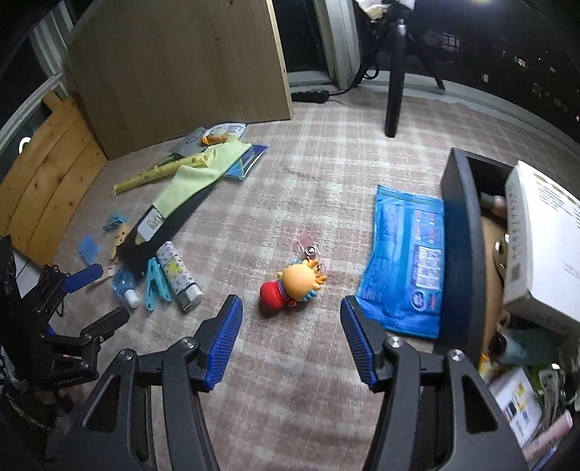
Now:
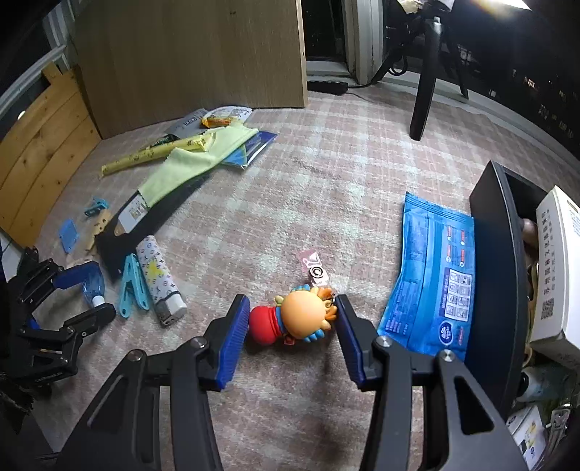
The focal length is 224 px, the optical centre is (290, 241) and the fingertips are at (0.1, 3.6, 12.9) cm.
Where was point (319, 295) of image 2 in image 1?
[309, 265]
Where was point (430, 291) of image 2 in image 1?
[401, 265]
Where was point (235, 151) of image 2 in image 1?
[234, 164]
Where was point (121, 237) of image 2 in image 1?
[142, 245]
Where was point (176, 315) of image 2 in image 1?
[194, 301]
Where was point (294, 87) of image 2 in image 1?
[280, 101]
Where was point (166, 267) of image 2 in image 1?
[184, 265]
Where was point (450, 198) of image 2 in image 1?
[420, 186]
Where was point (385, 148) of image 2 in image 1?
[362, 148]
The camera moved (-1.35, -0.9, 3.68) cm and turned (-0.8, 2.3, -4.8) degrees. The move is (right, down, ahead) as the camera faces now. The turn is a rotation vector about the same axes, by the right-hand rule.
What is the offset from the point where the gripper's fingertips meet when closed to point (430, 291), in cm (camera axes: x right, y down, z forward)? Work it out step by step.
Match in image 1: (401, 265)
Lens distortion: too large to triangulate
Estimated depth ≈ 11.9 cm
Right of the camera ≈ 8.9 cm
Down from the camera ≈ 3.2 cm
Offset = (right, down, depth) − fingertips = (8.9, 3.2, 11.9) − (0.1, 3.6, 12.9) = (8.8, -0.4, -1.0) cm
Would the fingertips close on that exact spot? no
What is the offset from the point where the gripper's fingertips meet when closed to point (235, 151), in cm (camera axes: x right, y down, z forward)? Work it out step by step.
Match in image 1: (234, 164)
Lens distortion: small
Corrected for the turn = (234, 164) rotated by (0.8, -2.3, 4.8) degrees = (231, 155)
Parallax in x = 231 − 235 = -4 px, too small to triangulate
Estimated depth ≈ 20.5 cm
Right of the camera ≈ -5.4 cm
Down from the camera ≈ -8.9 cm
Offset = (right, down, depth) − fingertips = (-5.4, -8.9, 20.5) − (0.1, 3.6, 12.9) = (-5.5, -12.5, 7.6) cm
Would the fingertips close on that exact spot? no
